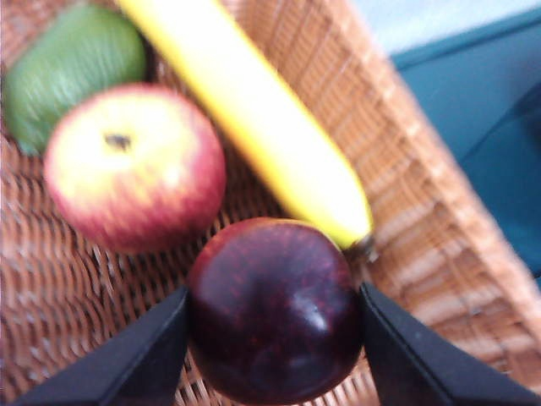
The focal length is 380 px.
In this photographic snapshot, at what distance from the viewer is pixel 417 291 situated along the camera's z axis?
0.172 metres

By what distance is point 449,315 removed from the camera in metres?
0.160

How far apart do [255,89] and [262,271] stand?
103mm

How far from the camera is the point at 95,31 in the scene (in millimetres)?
179

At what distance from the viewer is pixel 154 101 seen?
0.151m

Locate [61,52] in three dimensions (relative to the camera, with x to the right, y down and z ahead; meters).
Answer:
(-0.097, -0.068, 0.173)

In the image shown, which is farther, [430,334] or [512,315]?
[512,315]

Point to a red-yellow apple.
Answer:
(134, 166)

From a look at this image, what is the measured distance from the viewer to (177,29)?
175 millimetres

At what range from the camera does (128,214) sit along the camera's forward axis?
13.9cm

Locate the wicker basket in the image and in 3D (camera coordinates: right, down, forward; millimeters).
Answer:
[422,194], at (60, -4, 159)

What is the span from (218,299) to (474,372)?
0.062 metres

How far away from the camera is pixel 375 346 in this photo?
0.338 feet

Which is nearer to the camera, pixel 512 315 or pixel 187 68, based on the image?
pixel 512 315

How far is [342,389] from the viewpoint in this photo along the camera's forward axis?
0.581ft

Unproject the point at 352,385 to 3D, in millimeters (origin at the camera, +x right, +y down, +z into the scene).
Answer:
(35, 84, 178)

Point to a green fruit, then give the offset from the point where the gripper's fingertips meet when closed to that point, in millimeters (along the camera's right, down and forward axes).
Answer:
(71, 64), offset (-93, -92, 49)

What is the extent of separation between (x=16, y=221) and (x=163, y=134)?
3.14 inches

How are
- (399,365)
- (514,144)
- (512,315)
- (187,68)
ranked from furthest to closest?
(514,144) > (187,68) > (512,315) > (399,365)

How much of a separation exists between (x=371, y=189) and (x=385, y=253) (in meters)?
0.031

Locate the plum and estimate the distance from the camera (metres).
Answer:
(270, 321), 0.098 metres

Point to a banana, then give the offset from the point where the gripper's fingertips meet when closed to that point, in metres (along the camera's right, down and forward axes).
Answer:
(254,109), offset (-0.011, -0.072, 0.051)
